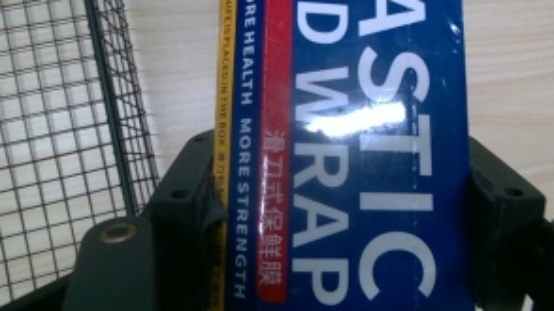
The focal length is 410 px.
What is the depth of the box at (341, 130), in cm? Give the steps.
True size ≈ 5.0 cm
Edge pixels: (217, 130), (466, 130)
Apparent size = 466 - 217 = 249 px
Distance from the camera = focal length · true size / apparent size = 410 · 5.0 / 249 = 8.2 cm
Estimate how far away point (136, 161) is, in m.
0.239
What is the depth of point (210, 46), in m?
0.249
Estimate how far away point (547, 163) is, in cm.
26.8
